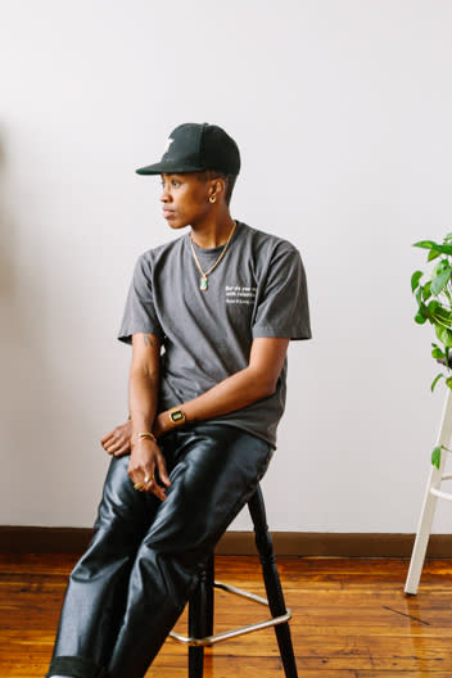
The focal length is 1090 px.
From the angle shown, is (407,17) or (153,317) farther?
(407,17)

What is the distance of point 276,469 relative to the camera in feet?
11.7

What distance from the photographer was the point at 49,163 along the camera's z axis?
3.43 meters

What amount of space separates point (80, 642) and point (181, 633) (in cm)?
94

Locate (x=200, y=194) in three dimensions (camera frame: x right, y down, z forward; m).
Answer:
(-0.06, -0.35, 2.62)

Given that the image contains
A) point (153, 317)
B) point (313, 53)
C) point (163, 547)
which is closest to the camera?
point (163, 547)

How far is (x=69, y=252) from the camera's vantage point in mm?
3487

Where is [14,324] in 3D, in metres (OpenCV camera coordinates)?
(-0.68, -0.05, 3.51)

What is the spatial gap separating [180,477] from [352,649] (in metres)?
0.84

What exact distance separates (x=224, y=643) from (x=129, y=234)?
50.7 inches

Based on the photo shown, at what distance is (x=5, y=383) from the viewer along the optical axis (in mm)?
3540

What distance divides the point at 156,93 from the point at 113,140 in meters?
0.20

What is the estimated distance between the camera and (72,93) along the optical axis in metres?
3.40

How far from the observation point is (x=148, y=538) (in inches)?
91.9

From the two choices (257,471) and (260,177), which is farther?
(260,177)

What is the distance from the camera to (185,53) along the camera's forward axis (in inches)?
133

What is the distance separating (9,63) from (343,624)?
196 centimetres

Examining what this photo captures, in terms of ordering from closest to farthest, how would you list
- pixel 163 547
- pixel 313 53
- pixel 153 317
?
pixel 163 547 < pixel 153 317 < pixel 313 53

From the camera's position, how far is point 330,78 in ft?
11.2

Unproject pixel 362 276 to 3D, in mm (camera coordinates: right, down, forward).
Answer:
(435, -200, 3507)

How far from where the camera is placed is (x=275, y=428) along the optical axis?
2584 mm

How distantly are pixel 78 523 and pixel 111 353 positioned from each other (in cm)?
57

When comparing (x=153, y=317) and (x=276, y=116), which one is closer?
(x=153, y=317)
